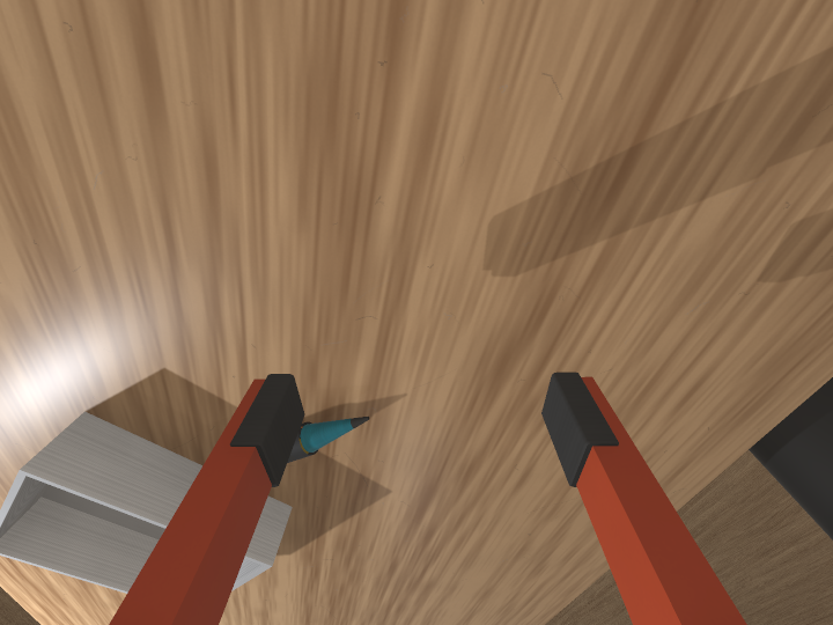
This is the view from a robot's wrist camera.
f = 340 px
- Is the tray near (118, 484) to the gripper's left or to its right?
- left
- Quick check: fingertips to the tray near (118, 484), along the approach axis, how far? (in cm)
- approximately 1.4 cm
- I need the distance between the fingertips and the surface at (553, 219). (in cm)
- approximately 8.2 cm
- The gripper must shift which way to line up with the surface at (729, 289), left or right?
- right
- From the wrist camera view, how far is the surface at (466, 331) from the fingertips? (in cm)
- approximately 4.2 cm
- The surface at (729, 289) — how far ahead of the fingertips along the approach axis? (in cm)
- approximately 3.5 cm
